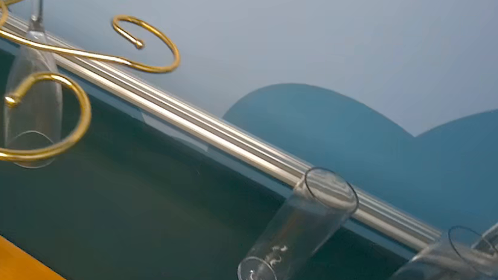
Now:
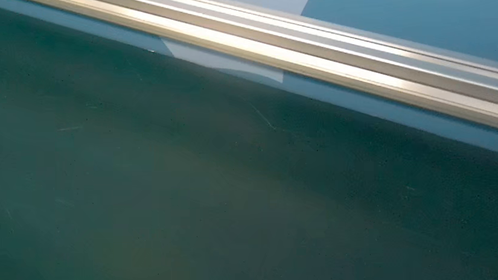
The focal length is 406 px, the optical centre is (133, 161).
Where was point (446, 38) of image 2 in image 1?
[286, 145]
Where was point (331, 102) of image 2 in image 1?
[231, 167]
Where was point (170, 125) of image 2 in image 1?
[144, 162]
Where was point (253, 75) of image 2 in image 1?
[191, 143]
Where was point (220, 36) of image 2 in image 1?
[179, 119]
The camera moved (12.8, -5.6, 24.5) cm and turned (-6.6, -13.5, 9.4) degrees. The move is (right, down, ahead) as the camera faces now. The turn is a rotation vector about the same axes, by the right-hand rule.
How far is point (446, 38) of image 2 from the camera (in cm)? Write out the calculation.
Same point in image 1: (286, 145)
Lens distortion: small, but non-square pixels can throw off triangulation
Depth ≈ 31.0 cm
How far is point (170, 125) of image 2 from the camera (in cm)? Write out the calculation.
Same point in image 1: (144, 162)
Lens distortion: small
Without the rotation = (144, 162) rotated by (6.6, 13.5, -9.4) degrees = (238, 104)
Disparity in x = 238 − 170 = 68 px
Pixels from centre = 238 − 133 = 105 px
Depth = (focal length × move right − pixels from centre × move ahead) / disparity = (406 × 12.8 − 105 × 24.5) / 68 = (5196.8 − 2572.5) / 68 = 2624.3 / 68 = 38.6 cm
